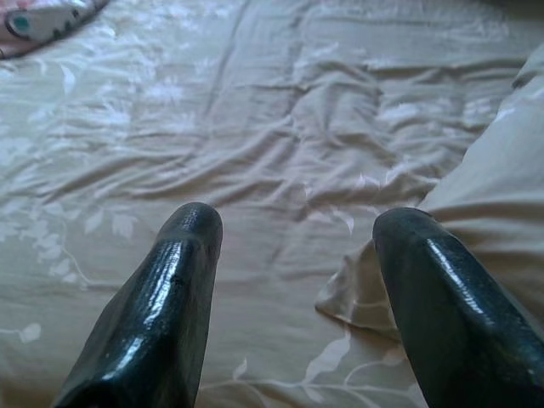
If I'm looking through this camera, how far away is the spot at (327, 158)? In centimeters, please. Round it. Return JSON. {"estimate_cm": 52}
If I'm looking through this camera, how far away is the spot at (392, 364)? In centimeters, please. Round it. Return JSON. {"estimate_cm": 33}
If I'm looking through this camera, how far away is the spot at (142, 267)? In centimeters, please. Round it. Return JSON. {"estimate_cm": 7}
